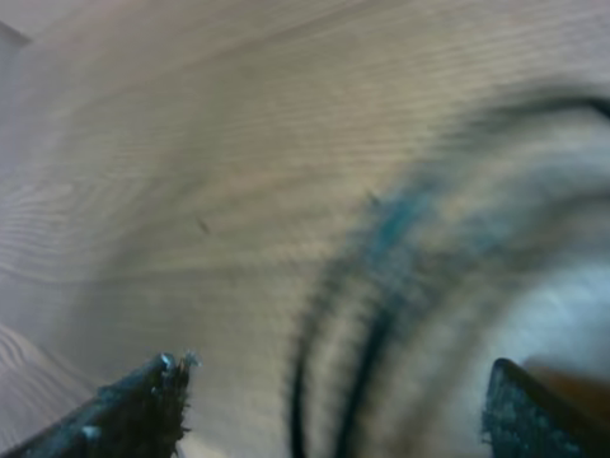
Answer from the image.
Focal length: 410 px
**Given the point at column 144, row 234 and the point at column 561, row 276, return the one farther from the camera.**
The point at column 144, row 234.

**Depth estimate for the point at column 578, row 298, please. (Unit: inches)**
4.1 inches.

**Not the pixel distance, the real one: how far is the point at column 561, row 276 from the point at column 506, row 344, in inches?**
1.0 inches.

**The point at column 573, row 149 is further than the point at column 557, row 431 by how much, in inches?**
2.2 inches.

